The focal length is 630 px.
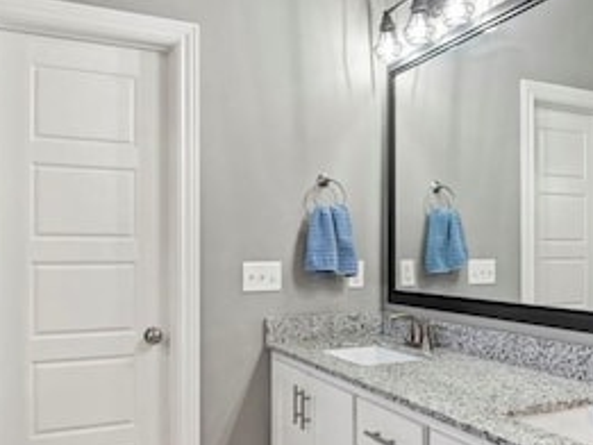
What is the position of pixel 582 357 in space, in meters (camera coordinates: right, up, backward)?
(0.81, -0.38, -1.70)

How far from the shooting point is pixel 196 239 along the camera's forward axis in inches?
94.1

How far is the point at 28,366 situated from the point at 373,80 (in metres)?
1.77

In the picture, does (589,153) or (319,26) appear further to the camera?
(319,26)

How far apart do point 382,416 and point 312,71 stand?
1.52m

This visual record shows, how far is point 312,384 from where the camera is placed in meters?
2.11

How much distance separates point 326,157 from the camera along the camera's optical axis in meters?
2.64

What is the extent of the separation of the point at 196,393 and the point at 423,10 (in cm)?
167

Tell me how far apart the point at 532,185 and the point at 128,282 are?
148cm

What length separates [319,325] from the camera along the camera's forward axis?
2580 mm

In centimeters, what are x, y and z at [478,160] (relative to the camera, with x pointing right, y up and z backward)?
(65, 22, -222)

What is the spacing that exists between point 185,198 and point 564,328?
54.6 inches

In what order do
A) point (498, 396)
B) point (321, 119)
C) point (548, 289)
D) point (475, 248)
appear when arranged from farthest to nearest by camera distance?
point (321, 119)
point (475, 248)
point (548, 289)
point (498, 396)

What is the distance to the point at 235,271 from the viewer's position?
2479 millimetres

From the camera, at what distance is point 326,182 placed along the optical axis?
8.64 ft

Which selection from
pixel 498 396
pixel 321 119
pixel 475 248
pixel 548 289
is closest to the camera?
pixel 498 396

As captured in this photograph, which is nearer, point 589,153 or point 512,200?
point 589,153

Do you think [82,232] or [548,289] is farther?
[82,232]

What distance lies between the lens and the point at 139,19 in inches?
94.2

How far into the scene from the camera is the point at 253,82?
8.38 ft

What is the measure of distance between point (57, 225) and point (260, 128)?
84 cm

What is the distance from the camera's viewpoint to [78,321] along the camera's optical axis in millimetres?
2322

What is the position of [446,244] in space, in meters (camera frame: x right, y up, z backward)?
(0.57, -0.08, -2.35)
